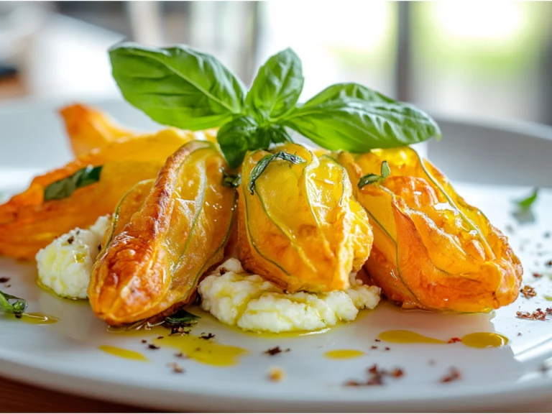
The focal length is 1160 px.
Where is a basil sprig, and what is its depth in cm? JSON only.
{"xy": [265, 101], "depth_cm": 38.7}
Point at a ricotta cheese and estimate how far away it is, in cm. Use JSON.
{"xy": [278, 304], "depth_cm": 33.4}
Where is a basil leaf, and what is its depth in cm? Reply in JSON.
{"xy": [359, 120], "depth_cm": 37.4}
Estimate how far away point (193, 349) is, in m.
0.323
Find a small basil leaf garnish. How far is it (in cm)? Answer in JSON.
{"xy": [177, 85], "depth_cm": 39.1}
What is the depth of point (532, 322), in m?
0.339
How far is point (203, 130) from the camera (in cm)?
40.7
